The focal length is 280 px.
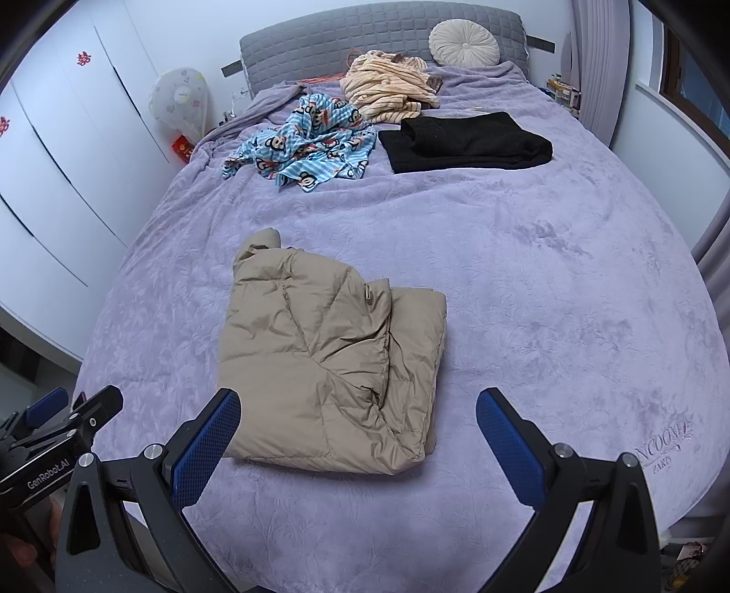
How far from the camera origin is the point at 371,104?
821 mm

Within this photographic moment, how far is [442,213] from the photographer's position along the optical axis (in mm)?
547

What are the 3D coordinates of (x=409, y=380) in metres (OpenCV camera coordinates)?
(0.062, 0.078, 0.313)

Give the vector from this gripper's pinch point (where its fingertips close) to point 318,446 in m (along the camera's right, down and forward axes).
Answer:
(-0.037, 0.097, 0.131)

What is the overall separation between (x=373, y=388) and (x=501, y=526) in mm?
257

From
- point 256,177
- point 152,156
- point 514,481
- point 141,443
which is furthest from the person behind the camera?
point 152,156

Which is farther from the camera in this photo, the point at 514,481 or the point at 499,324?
the point at 499,324

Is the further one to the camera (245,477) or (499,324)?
(499,324)

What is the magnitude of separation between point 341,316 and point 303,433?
0.480 feet

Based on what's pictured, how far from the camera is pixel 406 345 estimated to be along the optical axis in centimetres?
33.2

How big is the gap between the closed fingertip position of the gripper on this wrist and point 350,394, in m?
0.173

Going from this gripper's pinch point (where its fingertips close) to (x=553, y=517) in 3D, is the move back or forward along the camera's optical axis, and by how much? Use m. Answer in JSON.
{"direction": "back", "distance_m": 0.087}

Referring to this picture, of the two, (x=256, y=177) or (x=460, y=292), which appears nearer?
(x=460, y=292)

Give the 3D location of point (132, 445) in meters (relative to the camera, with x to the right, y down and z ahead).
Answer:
(-0.451, 0.271, 0.397)

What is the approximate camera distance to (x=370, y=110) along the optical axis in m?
0.820

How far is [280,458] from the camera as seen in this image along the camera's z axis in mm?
266

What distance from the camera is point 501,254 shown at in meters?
0.469

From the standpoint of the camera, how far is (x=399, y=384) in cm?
31.6

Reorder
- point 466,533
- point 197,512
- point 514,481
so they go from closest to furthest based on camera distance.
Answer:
point 514,481 < point 466,533 < point 197,512

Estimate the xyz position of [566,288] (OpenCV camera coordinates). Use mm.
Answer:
(375, -41, 401)

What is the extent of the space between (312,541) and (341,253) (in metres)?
0.491

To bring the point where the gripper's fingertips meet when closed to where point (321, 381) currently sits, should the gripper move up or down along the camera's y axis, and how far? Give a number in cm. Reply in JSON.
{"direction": "down", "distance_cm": 3.8}

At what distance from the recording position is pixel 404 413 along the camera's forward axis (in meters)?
0.293

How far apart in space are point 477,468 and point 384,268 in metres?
0.363

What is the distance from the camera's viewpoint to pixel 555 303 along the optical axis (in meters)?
0.395

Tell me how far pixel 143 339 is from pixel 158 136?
6.368 feet

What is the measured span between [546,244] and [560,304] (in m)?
0.139
